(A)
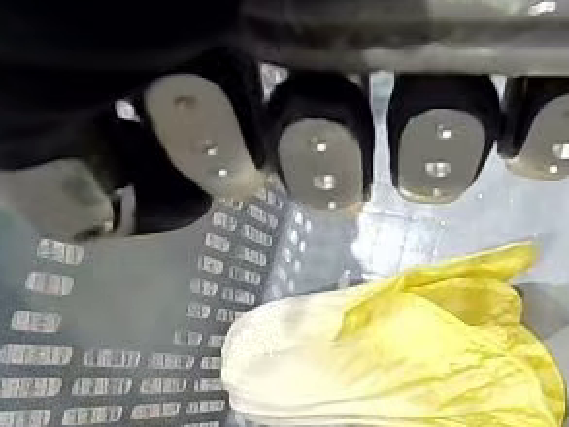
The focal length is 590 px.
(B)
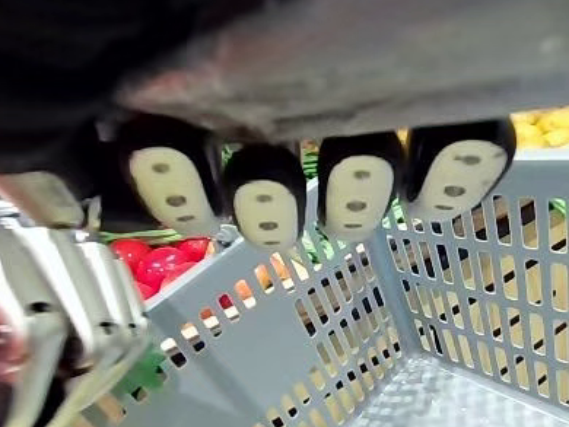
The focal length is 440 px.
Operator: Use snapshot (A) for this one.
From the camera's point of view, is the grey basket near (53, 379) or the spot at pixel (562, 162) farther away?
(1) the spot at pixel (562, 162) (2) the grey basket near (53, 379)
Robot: 2
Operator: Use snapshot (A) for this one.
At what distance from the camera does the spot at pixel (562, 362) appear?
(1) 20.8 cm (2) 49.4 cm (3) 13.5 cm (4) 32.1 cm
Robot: 4
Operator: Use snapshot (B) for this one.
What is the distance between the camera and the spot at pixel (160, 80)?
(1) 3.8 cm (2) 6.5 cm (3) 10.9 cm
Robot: 2
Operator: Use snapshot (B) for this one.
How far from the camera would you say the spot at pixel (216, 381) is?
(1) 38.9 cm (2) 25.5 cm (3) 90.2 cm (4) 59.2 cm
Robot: 2
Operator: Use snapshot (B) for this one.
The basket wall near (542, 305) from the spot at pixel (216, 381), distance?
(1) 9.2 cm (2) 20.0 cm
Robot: 2
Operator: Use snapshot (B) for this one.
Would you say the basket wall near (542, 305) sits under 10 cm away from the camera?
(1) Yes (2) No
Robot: 2
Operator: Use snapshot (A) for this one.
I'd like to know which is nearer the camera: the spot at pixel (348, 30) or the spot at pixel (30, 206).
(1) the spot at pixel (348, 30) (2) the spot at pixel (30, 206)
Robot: 1
